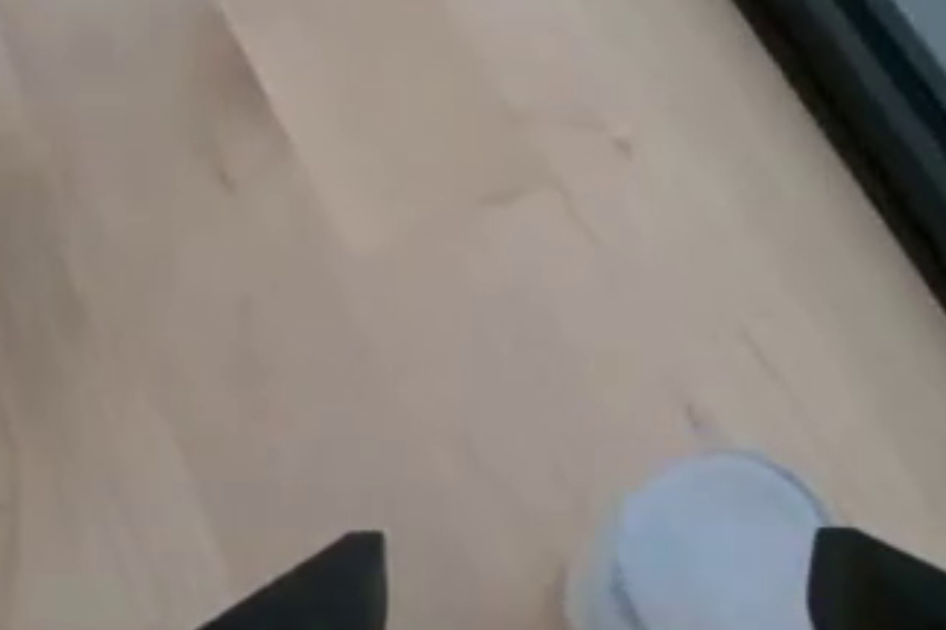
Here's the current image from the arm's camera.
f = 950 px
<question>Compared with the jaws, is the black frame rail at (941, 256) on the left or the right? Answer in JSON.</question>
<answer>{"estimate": "right"}</answer>
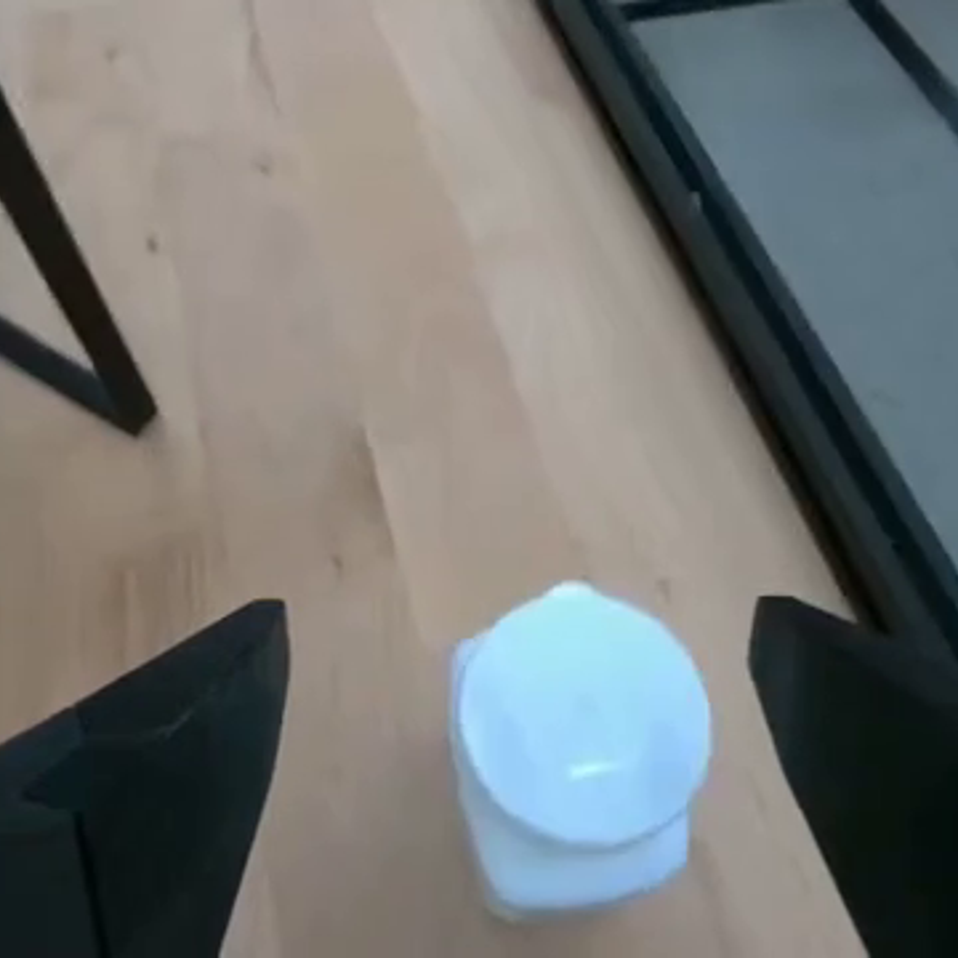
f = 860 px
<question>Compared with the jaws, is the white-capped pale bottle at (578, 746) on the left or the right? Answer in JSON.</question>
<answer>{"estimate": "right"}</answer>
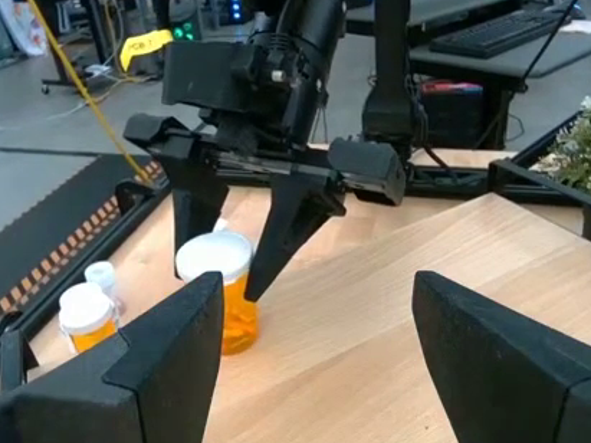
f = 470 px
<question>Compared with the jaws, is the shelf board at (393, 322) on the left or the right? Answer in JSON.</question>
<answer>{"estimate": "right"}</answer>
